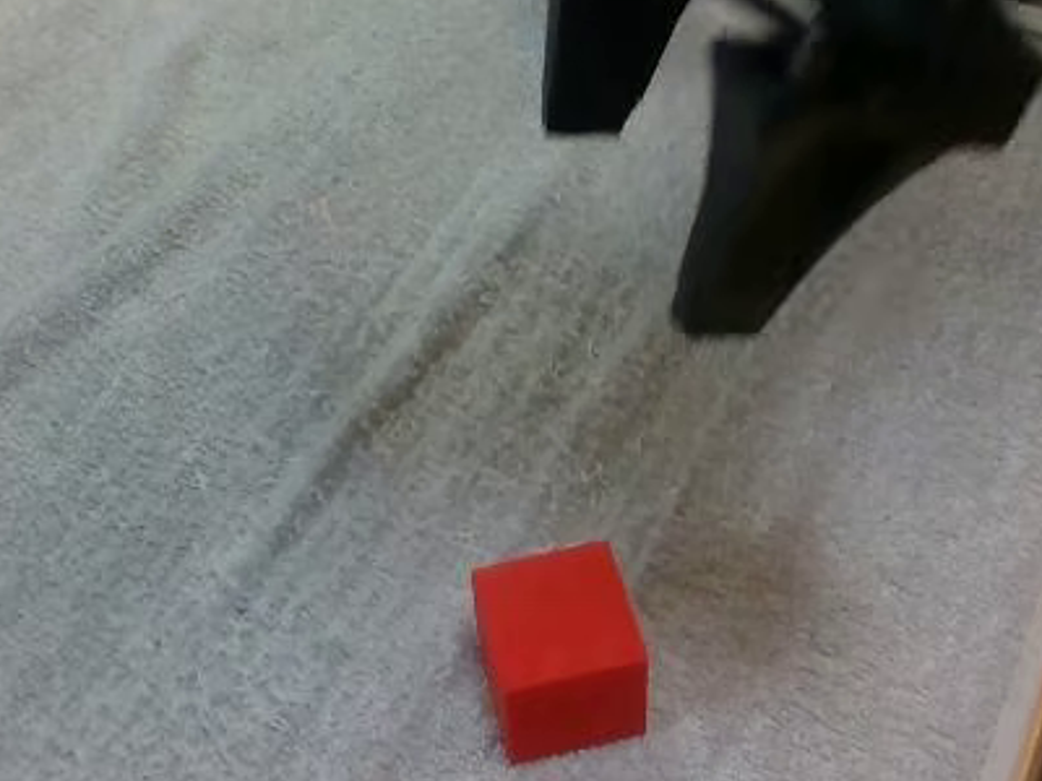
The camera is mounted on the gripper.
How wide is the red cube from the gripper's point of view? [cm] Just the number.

3.9

